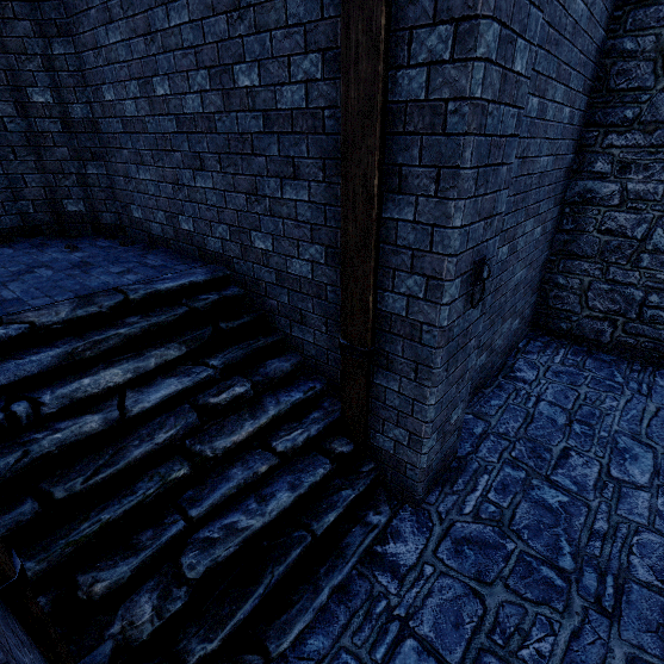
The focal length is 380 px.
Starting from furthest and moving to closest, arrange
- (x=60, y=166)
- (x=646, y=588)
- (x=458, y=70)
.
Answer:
(x=60, y=166)
(x=646, y=588)
(x=458, y=70)

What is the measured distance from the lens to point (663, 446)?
4544 mm

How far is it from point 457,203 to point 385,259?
27.9 inches

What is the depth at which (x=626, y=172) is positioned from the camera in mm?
5686

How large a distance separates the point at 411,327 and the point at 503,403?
3124 millimetres

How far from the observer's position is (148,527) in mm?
2924

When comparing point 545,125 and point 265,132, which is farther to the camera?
point 545,125

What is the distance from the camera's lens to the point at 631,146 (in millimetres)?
5557

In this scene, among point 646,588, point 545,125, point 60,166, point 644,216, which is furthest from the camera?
point 60,166

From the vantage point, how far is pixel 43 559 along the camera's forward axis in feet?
8.25

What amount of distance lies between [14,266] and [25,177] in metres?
2.11

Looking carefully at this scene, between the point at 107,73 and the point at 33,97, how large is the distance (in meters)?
1.56

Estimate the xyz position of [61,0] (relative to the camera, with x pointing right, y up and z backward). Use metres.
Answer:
(-3.45, 4.24, -5.18)

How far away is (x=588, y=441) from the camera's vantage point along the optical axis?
4.65 metres

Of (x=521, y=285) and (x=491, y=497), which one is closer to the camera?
(x=491, y=497)

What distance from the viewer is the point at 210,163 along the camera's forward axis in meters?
4.37

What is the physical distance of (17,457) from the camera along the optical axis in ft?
9.23

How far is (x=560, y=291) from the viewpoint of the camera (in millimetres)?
6823

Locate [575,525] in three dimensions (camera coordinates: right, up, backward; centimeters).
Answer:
(241, -191, -361)

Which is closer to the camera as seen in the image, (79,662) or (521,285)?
(79,662)

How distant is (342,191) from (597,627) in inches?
155

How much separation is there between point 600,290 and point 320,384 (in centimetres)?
538

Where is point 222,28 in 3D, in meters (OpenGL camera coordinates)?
(-0.98, 2.75, -3.59)
